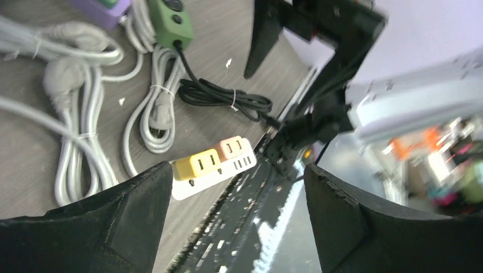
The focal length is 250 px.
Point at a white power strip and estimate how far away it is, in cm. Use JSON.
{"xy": [240, 163], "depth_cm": 38.0}
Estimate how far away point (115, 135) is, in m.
0.300
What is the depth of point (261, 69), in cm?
55.0
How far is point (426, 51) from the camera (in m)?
0.587
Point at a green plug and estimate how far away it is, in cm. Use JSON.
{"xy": [170, 17], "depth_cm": 34.2}
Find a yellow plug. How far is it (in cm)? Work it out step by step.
Pixel: (192, 167)
Edge pixels: (193, 154), (199, 176)
Apparent span = sqrt((199 - 193)^2 + (176 - 154)^2) = 23 px
Actual span ≈ 2.5 cm
Depth = focal length * actual span / apparent span = 250 * 2.5 / 23 = 27.2 cm
